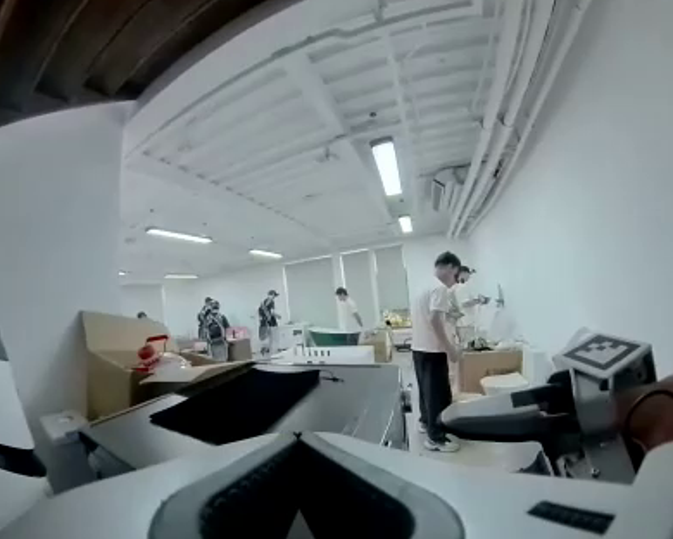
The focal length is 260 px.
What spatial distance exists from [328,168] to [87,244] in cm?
258.7

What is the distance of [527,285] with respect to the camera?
274.1cm

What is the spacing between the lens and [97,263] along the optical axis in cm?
107.7

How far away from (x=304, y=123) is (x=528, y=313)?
3.089 metres

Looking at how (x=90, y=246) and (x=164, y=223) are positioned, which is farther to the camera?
(x=164, y=223)

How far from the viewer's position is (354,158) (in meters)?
2.442

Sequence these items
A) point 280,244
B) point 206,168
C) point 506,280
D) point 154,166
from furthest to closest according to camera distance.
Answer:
point 280,244 > point 506,280 > point 206,168 > point 154,166

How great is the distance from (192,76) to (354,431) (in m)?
1.756

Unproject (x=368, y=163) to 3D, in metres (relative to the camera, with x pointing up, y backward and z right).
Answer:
(1.141, -2.788, 0.354)

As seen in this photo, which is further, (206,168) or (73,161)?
(206,168)

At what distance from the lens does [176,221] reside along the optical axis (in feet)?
11.551

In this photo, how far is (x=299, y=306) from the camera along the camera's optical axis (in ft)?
15.620

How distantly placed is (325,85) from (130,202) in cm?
263.0

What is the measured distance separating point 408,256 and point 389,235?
0.525 m

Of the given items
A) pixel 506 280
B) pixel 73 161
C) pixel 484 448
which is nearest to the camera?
pixel 73 161

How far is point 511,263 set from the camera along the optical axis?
10.339 ft

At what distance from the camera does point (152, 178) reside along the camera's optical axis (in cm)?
210.6

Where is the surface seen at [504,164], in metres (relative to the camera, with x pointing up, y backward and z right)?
(1.164, -2.630, 1.832)

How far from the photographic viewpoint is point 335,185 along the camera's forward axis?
3586 millimetres

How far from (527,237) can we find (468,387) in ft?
5.664

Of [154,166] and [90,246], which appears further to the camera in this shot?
[154,166]

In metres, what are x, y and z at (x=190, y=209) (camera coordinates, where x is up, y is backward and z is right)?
(0.883, -3.299, -1.990)

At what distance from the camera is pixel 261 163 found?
2723mm
